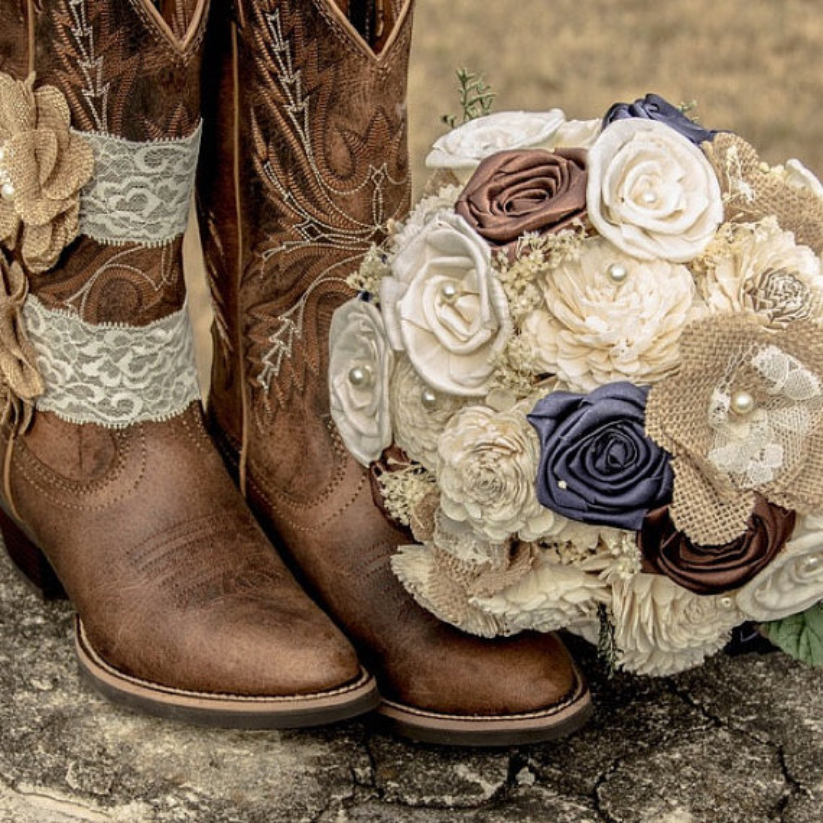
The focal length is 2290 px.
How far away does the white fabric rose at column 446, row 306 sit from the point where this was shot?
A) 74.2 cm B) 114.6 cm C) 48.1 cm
B) 114.6 cm
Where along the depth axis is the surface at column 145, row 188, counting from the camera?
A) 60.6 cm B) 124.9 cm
B) 124.9 cm
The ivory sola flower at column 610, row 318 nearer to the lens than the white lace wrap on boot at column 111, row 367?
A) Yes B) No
A) Yes
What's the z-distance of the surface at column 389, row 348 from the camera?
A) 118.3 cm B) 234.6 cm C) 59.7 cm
A) 118.3 cm
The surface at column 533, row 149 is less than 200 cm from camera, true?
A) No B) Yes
B) Yes
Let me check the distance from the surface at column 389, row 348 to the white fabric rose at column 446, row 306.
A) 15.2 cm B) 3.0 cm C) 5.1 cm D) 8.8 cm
C) 5.1 cm
